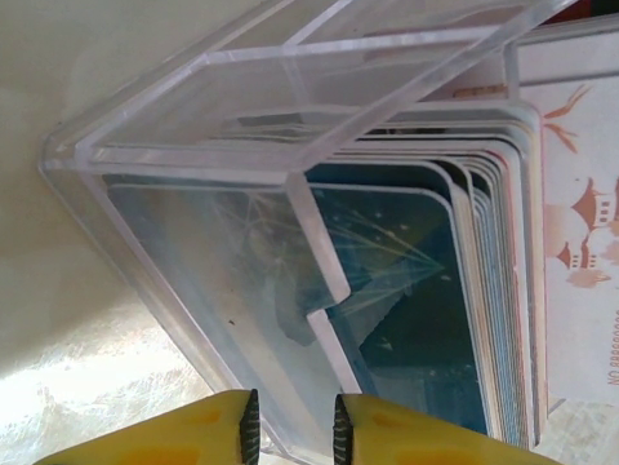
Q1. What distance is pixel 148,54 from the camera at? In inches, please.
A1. 3 inches

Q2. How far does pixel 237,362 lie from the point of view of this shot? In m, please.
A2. 0.11 meters

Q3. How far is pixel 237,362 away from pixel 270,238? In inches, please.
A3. 2 inches

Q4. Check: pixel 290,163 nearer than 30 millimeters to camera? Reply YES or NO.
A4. NO

